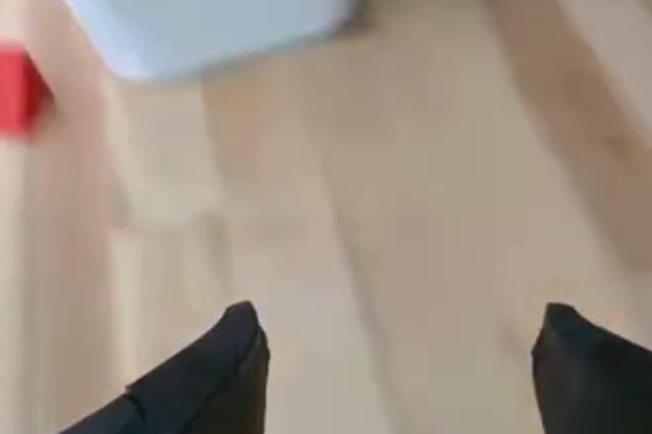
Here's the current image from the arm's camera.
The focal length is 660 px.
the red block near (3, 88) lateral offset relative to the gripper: 156 millimeters to the left.
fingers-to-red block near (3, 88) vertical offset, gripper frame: 15 millimeters up.
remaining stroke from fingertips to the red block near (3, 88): 191 millimeters.
